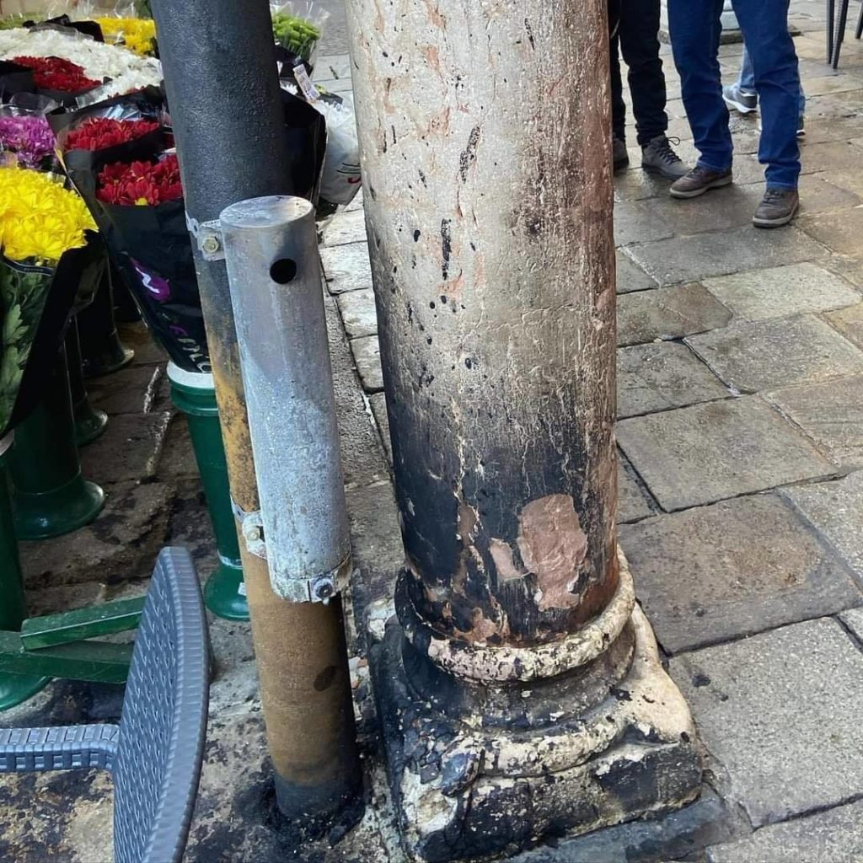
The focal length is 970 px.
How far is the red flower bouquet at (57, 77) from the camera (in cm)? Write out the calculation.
Opposite edges: (11, 62), (101, 82)
Actual span ≈ 27.2 cm
Span in the image = √((101 - 11)² + (82 - 62)²) = 92 px
Distance = focal length × actual span / span in the image = 970 × 27.2 / 92 = 286.8 cm
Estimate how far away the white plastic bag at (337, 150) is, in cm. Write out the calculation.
Opposite edges: (332, 96), (342, 205)
Actual span ≈ 26.3 cm
Span in the image = √((342 - 332)² + (205 - 96)²) = 109 px
Distance = focal length × actual span / span in the image = 970 × 26.3 / 109 = 234.0 cm
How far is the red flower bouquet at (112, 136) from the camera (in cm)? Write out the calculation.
Opposite edges: (69, 130), (155, 130)
Actual span ≈ 19.1 cm
Span in the image = 155 - 69 = 86 px
Distance = focal length × actual span / span in the image = 970 × 19.1 / 86 = 215.4 cm
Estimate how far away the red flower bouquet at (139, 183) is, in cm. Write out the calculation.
Opposite edges: (96, 190), (180, 177)
Actual span ≈ 17.7 cm
Span in the image = √((180 - 96)² + (190 - 177)²) = 85 px
Distance = focal length × actual span / span in the image = 970 × 17.7 / 85 = 202.0 cm
